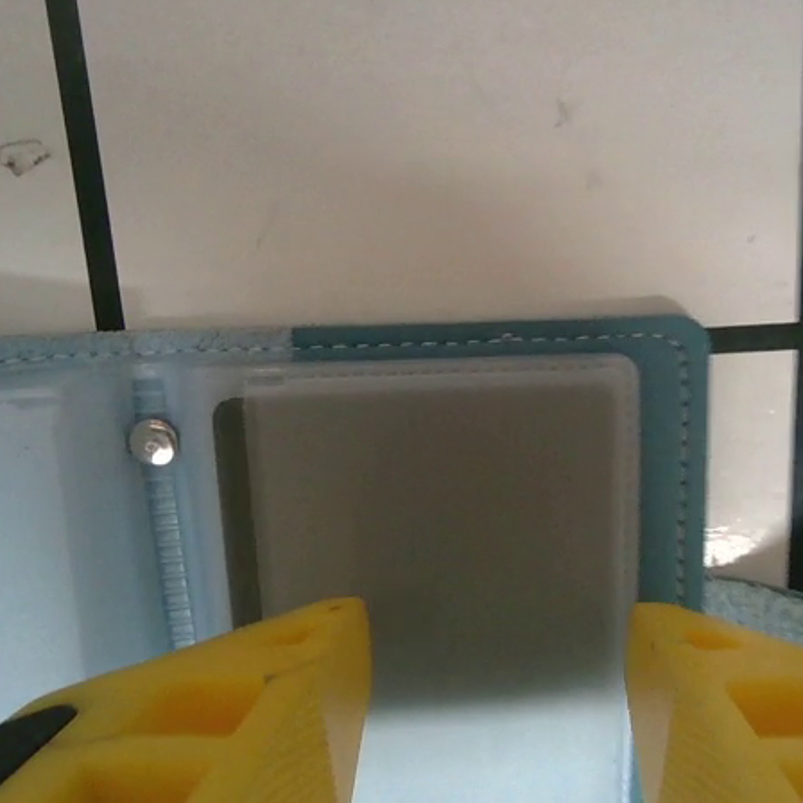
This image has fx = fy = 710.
> Tool tip moves 30 millimetres along its heading. Still short of the grey credit card at [438, 500] afterwards? Reply YES or NO.
NO.
> I'm trying to aim at the grey credit card at [438, 500] — tell me the sideways and up/down shift. Answer in mm. No need to be exact. Digits only. Use signs: + is left and down.
(9, -11)
